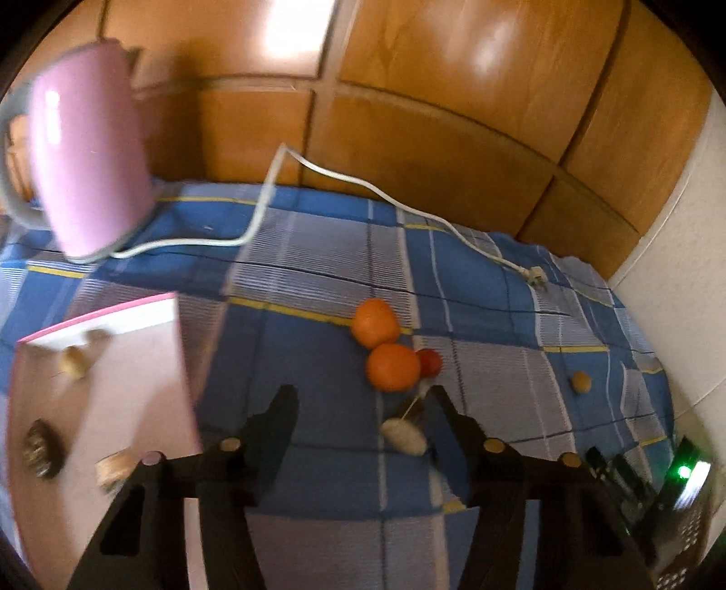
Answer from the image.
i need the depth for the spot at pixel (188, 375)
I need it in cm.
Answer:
Somewhere near 17.2 centimetres.
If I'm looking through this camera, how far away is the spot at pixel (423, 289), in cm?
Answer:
Looks like 29.1 centimetres.
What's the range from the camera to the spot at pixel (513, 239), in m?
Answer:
Roughly 0.445 metres from the viewpoint.
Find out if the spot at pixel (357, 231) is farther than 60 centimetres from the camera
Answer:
nope
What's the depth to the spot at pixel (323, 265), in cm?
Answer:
Roughly 27.5 centimetres from the viewpoint.
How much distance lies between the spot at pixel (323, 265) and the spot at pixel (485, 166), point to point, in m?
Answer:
approx 0.294 metres
